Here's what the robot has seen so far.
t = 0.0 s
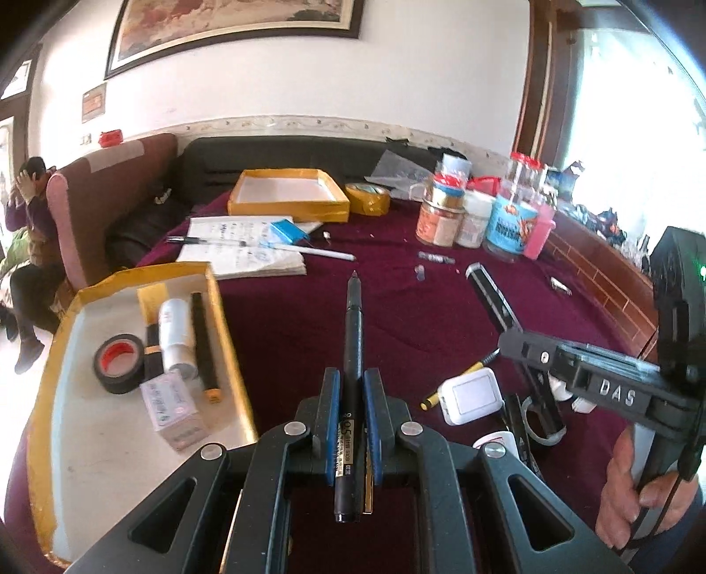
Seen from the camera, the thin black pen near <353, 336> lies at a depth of 13 cm.
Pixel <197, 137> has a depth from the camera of 134 cm.
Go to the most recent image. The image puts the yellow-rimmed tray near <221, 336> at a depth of 20 cm.
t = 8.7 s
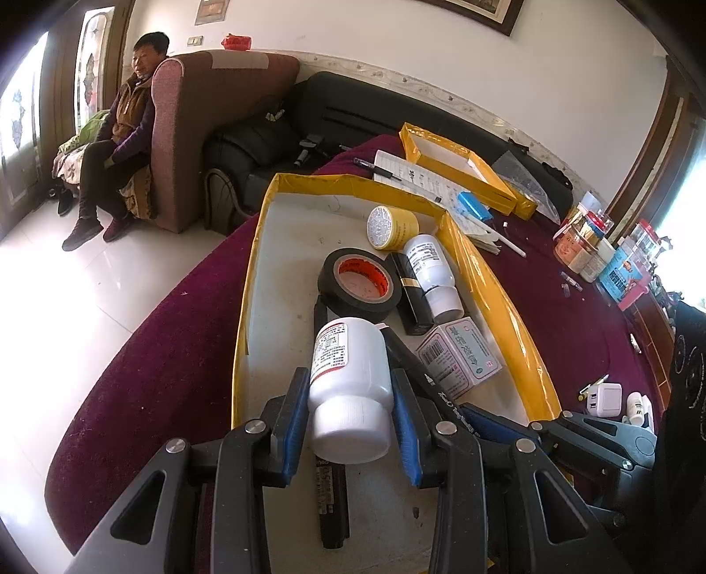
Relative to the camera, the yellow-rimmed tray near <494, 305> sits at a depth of 20 cm.
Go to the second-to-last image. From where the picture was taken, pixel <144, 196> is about 110 cm away.
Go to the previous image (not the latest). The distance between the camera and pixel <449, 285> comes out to 39 cm.
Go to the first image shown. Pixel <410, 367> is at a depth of 26 cm.
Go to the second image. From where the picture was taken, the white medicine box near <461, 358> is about 15 cm away.
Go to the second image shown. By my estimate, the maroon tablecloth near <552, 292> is 34 cm from the camera.
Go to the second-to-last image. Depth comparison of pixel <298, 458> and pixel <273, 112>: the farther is pixel <273, 112>.
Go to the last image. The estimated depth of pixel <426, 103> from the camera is 122 cm.
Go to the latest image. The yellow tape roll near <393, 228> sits 22 cm from the camera.
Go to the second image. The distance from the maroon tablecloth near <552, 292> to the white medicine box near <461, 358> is 32 cm.
